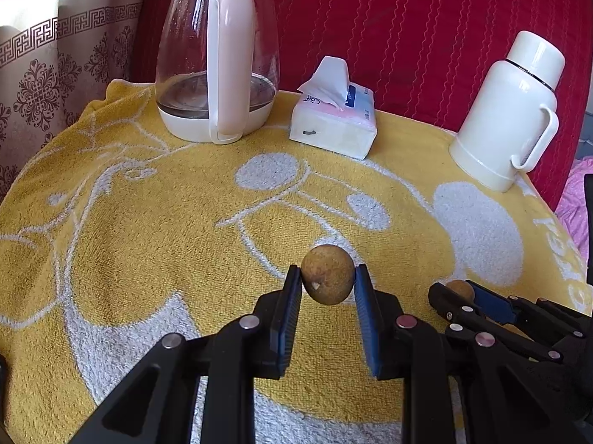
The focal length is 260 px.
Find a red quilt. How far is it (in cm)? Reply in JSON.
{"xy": [420, 7], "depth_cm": 53.9}
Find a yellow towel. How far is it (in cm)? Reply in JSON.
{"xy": [129, 234], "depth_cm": 14.7}
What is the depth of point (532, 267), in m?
0.227
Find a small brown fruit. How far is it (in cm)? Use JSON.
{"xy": [326, 265], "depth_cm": 11.0}
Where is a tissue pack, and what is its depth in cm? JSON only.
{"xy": [329, 122], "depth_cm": 26.6}
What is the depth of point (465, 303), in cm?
13.7
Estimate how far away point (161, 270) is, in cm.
13.9
